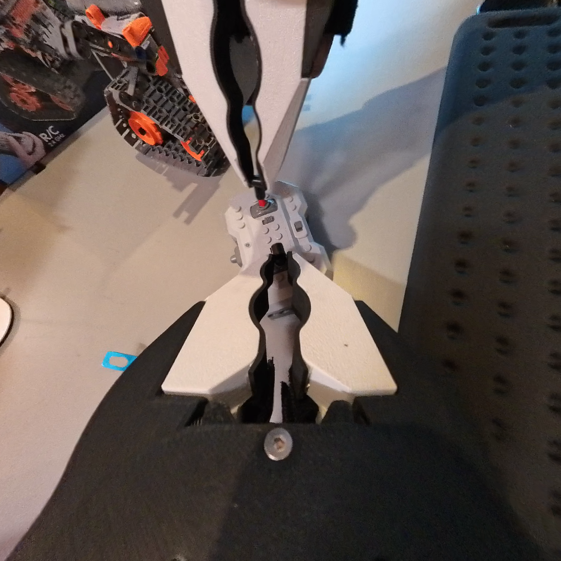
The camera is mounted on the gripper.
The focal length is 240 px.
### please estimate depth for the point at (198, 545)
Roughly 3.7cm.

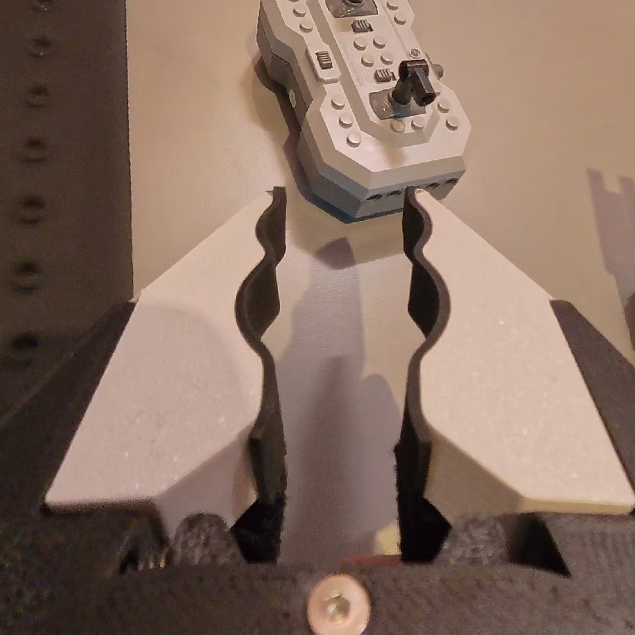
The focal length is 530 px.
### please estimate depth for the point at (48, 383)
Roughly 8.1cm.

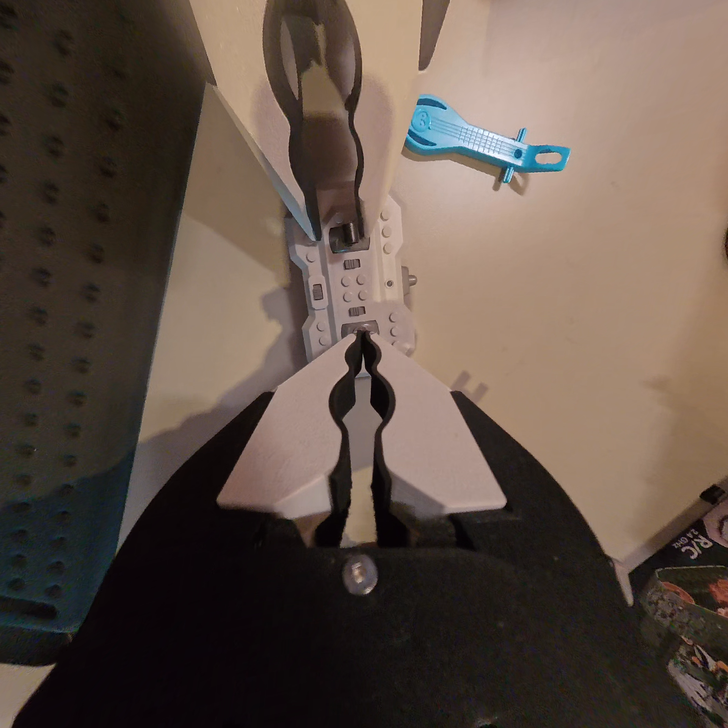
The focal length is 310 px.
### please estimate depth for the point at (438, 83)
Roughly 17.1cm.

